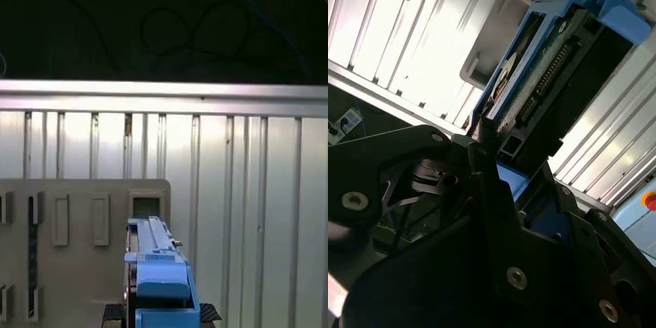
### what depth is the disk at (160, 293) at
0.127 meters.

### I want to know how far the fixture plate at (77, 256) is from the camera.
0.438 meters.

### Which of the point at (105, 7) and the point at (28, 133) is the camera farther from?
The point at (105, 7).

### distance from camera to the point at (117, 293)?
0.440 meters.

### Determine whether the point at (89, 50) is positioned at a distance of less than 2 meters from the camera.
Yes.

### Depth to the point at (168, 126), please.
0.457 meters.

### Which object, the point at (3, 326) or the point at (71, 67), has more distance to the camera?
The point at (71, 67).

